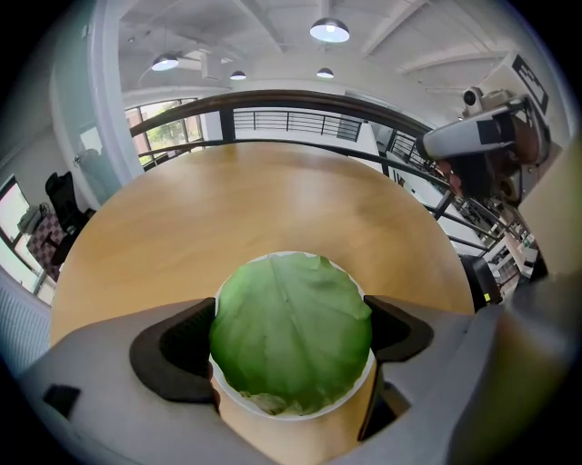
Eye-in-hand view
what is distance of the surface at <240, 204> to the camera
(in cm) Approximately 21.9 cm.
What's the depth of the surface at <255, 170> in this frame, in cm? Approximately 32.2 cm.
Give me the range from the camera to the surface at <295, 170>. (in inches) Approximately 13.1 in.
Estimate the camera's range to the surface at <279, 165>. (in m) Approximately 0.351 m.
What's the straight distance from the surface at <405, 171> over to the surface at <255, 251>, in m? Approximately 0.846 m.
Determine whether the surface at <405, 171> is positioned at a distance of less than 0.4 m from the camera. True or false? False.
